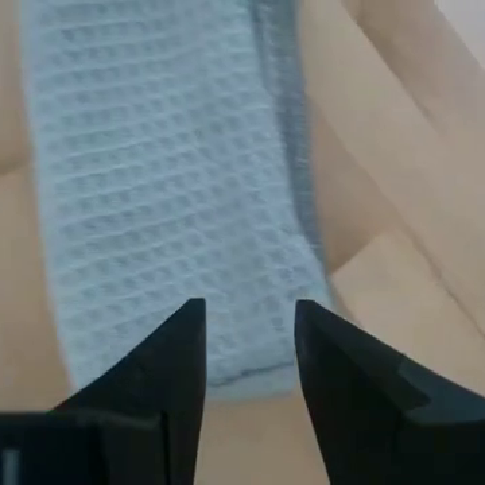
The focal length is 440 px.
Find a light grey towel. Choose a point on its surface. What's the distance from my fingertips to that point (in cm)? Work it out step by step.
Where the fingertips would meet: pixel (261, 317), depth: about 10.9 cm
Light grey towel: pixel (162, 80), depth: about 17.0 cm
Forward = object depth - fingertip depth = 17.0 - 10.9 = 6.1 cm
Right of the fingertips: about -3.3 cm
Down from the fingertips: about -8.2 cm
Total distance = sqrt(forward^2 + right^2 + down^2) = sqrt(6.1^2 + (-3.3)^2 + (-8.2)^2) = 10.7 cm
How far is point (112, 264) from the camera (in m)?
0.158
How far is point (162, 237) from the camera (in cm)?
16.5
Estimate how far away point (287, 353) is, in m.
0.163
